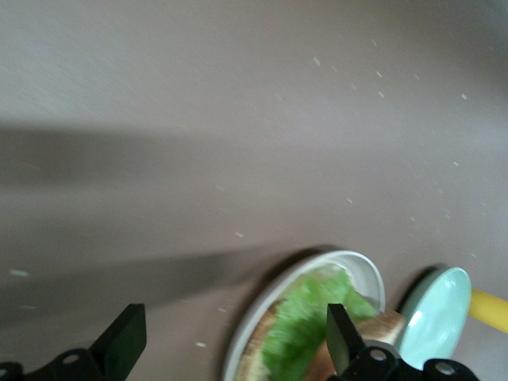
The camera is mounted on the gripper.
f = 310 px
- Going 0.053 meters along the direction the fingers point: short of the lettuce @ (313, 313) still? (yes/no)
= Yes.
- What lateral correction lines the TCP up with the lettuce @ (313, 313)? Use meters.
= 0.060 to the right
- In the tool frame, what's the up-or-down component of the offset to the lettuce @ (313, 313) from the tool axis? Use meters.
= 0.050 down
